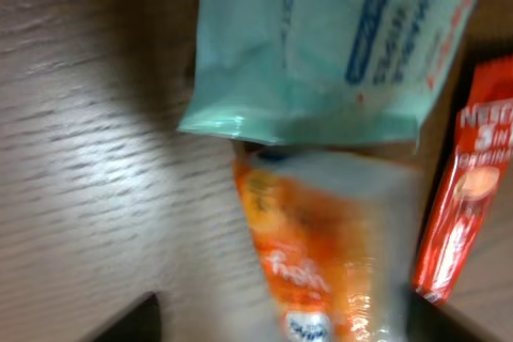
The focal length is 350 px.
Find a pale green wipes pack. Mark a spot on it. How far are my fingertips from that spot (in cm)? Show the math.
Where the fingertips would meet: at (275, 318), depth ≈ 9.5 cm
Pale green wipes pack: at (323, 70), depth ≈ 8.5 cm
Ahead = object depth - fingertip depth = 8.5 - 9.5 = -1.0 cm
Right of the fingertips ≈ 1.2 cm
Down from the fingertips ≈ -6.5 cm
Straight-line distance = sqrt(ahead^2 + right^2 + down^2) = sqrt((-1.0)^2 + 1.2^2 + (-6.5)^2) = 6.7 cm
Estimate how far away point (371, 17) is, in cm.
8.1
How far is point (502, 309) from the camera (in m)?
0.255
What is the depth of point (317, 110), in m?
0.091
